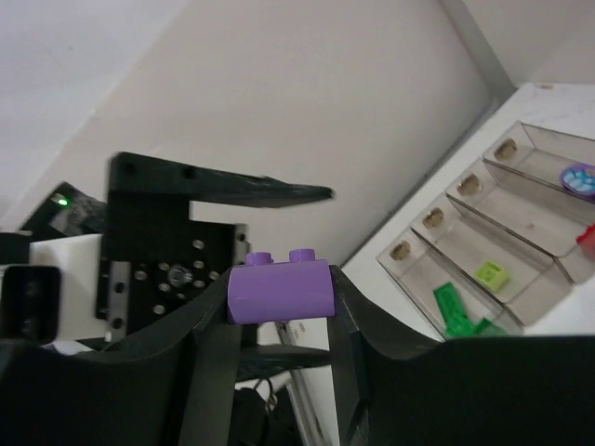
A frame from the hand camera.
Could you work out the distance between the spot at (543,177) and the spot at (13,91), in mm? 851 mm.
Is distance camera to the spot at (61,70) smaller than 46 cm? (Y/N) N.
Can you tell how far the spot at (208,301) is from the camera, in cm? 10.3 cm.
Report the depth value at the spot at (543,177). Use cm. 55.8 cm.
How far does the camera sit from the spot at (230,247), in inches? 10.0 in.
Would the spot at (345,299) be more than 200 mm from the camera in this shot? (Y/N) N.
